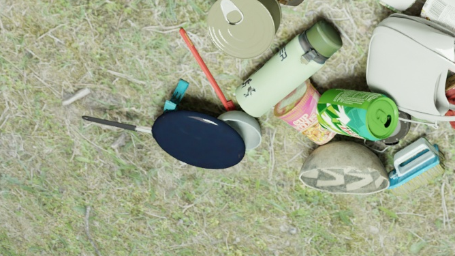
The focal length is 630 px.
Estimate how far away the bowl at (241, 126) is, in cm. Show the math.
Edge pixels: (227, 111), (258, 146)
Real size across the line of sight ~ 9.6 cm
Size in the image = sqrt((258 - 227)**2 + (146 - 111)**2) = 47 px
Distance = focal length * real size / size in the image = 630 * 9.6 / 47 = 128.7 cm
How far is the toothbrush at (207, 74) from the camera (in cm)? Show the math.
Edge pixels: (179, 30), (232, 110)
Real size across the line of sight ~ 19.5 cm
Size in the image = sqrt((232 - 179)**2 + (110 - 30)**2) = 96 px
Distance = focal length * real size / size in the image = 630 * 19.5 / 96 = 128.0 cm
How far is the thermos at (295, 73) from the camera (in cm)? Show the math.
Edge pixels: (242, 109), (336, 27)
Real size across the line of sight ~ 23.7 cm
Size in the image = sqrt((336 - 242)**2 + (109 - 27)**2) = 125 px
Distance = focal length * real size / size in the image = 630 * 23.7 / 125 = 119.4 cm
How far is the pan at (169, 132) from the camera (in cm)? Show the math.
Edge pixels: (82, 117), (245, 152)
Real size across the line of sight ~ 34.8 cm
Size in the image = sqrt((245 - 82)**2 + (152 - 117)**2) = 167 px
Distance = focal length * real size / size in the image = 630 * 34.8 / 167 = 131.3 cm
